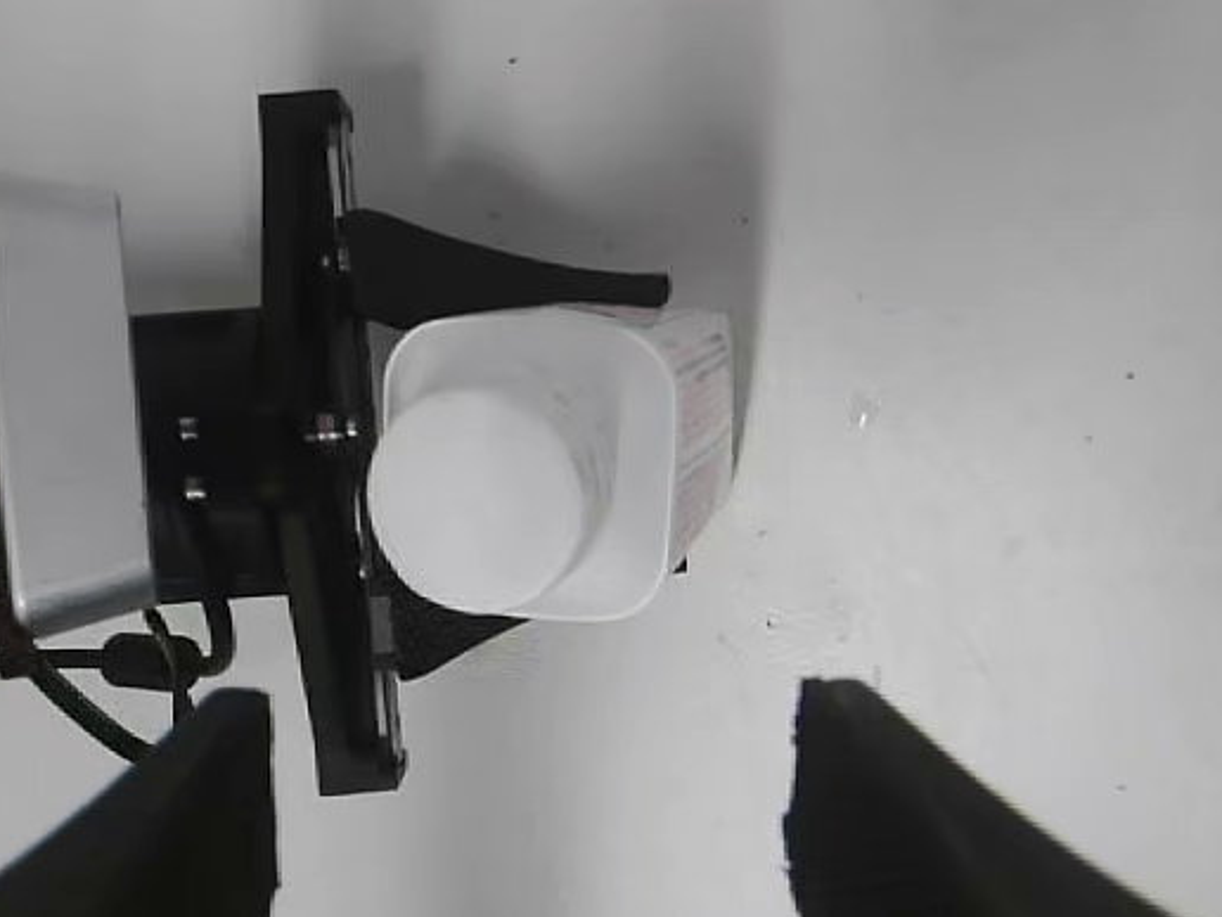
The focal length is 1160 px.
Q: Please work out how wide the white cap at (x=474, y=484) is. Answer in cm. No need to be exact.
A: 4 cm
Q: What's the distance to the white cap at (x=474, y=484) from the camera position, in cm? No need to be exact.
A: Maybe 18 cm.
